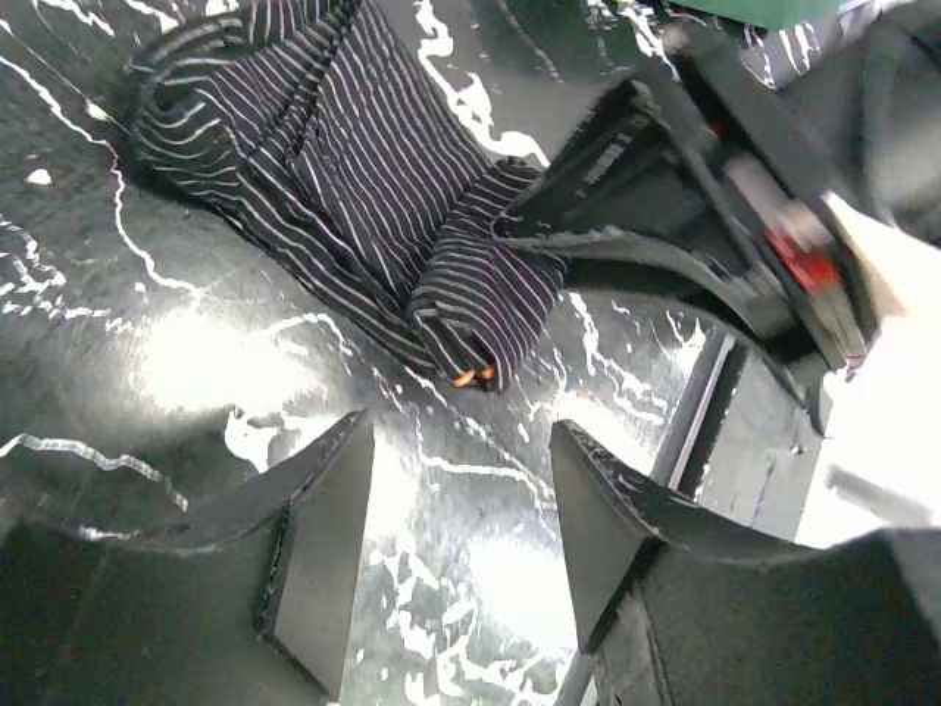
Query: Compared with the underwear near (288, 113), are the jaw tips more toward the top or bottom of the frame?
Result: bottom
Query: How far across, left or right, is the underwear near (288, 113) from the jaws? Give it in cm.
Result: 6 cm left
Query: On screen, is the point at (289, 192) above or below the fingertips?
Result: above
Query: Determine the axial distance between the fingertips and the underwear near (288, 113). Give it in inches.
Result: 5 in
